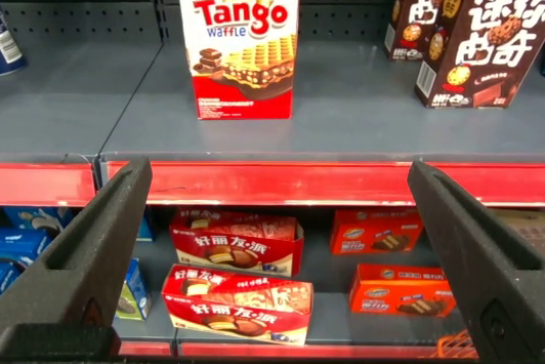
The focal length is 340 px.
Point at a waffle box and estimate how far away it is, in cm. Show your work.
Pixel: (222, 302)
Opposite edges: (162, 293), (309, 315)
Size in pixels = sqrt((309 - 162)**2 + (315 - 293)**2) = 149 px
True size ~ 23.2 cm
Depth = focal length * true size / size in pixels = 340 * 23.2 / 149 = 52.9 cm
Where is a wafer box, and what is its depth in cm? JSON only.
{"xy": [393, 290], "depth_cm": 55.2}
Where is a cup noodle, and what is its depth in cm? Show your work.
Pixel: (250, 242)
Opposite edges: (171, 232), (302, 248)
Size in pixels = sqrt((302 - 171)**2 + (248 - 232)**2) = 132 px
True size ~ 24.6 cm
Depth = focal length * true size / size in pixels = 340 * 24.6 / 132 = 63.4 cm
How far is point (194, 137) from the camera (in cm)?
32.1
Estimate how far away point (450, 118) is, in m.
0.342
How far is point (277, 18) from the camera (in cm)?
28.0
